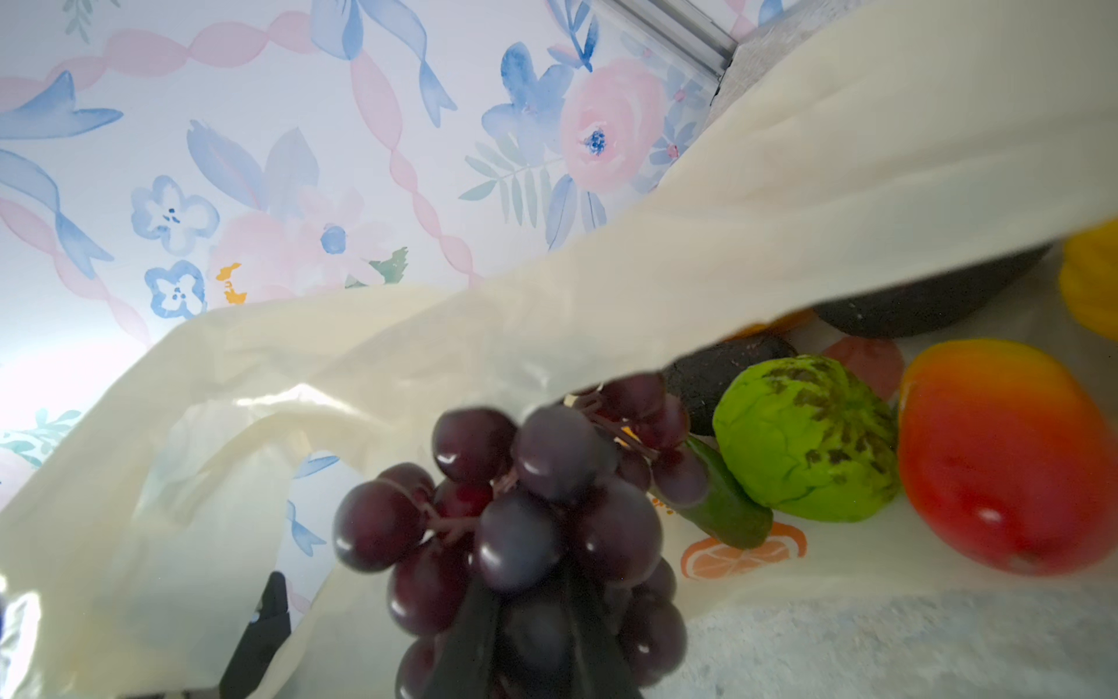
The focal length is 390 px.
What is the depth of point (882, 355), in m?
0.20
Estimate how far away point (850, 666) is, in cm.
16.9
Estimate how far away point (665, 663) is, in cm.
8.1
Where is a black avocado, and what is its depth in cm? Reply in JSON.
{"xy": [902, 318], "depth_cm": 16.6}
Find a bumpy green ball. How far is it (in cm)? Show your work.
Position in the image: (805, 430)
Edges: (800, 356), (810, 518)
Apparent size = sqrt((810 - 800)^2 + (518 - 356)^2) = 162 px
Real size: about 6.7 cm
Distance = focal length * real size / apparent size = 390 * 6.7 / 162 = 16.1 cm
